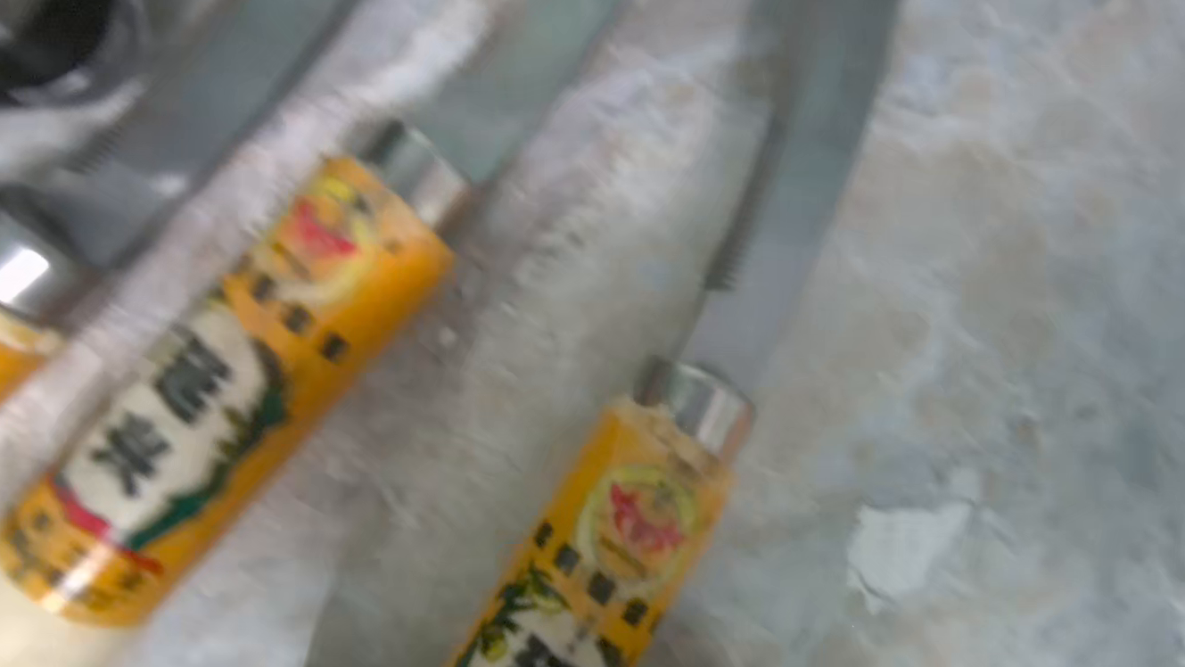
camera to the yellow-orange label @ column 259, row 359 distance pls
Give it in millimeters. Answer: 76 millimeters
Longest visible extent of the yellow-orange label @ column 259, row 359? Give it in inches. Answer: 2.6 inches
